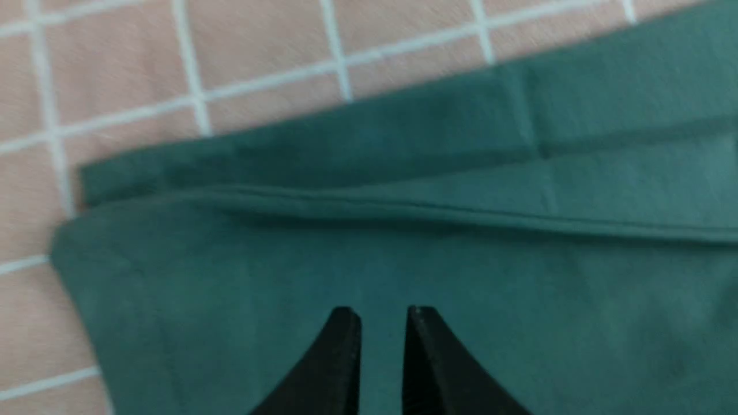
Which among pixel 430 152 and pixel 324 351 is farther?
pixel 430 152

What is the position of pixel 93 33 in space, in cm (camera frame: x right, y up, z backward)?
(-9.6, 6.2, -18.0)

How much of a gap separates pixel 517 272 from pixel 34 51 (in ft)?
0.597

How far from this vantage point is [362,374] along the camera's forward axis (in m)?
0.173

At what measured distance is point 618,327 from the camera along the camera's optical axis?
0.565 feet

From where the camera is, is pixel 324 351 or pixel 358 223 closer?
pixel 324 351

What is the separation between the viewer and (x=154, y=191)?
0.580 ft

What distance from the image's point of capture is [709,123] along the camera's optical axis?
0.171 metres

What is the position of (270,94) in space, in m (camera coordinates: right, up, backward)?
(-0.034, 0.041, -0.177)

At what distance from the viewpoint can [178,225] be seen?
0.569ft

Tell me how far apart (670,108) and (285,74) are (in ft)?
0.421

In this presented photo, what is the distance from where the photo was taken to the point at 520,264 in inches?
6.89

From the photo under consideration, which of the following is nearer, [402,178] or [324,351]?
[324,351]

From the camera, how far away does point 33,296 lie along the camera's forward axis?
0.572 feet

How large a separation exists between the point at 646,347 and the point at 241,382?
133 mm

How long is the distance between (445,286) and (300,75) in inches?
3.41

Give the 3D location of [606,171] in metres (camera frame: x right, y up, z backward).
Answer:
(0.078, 0.014, -0.173)

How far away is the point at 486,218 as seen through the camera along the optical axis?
6.71 inches

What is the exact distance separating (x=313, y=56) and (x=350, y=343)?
113mm

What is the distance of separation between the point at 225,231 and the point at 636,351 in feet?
0.464

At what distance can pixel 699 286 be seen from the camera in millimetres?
171
